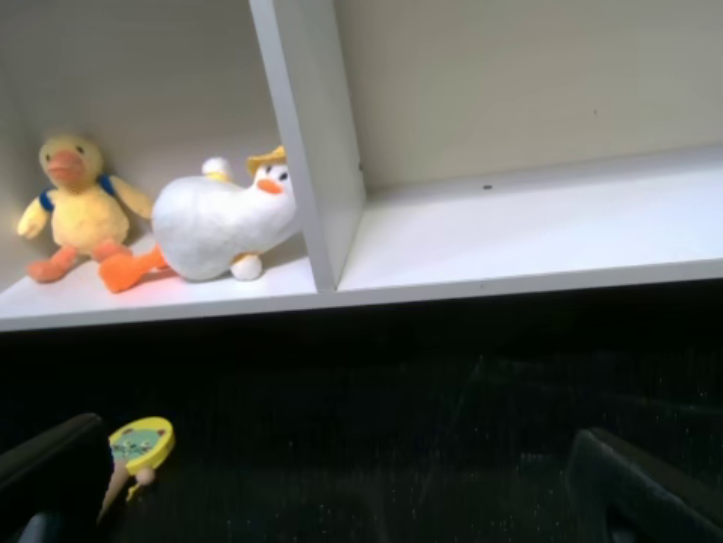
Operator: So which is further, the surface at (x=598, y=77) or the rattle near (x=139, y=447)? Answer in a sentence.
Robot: The surface at (x=598, y=77) is further away.
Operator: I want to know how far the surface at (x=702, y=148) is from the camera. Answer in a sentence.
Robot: It's about 0.446 meters away.
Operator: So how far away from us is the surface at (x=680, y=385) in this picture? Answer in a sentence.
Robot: It's 0.319 meters away.
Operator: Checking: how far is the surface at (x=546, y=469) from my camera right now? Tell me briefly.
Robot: Depth: 0.281 meters.
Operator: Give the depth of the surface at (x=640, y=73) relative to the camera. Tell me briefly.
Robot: Looks like 0.431 meters.
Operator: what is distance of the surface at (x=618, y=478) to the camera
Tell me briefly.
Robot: Around 0.083 meters.
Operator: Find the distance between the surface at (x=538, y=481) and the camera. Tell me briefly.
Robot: 0.275 meters or so.
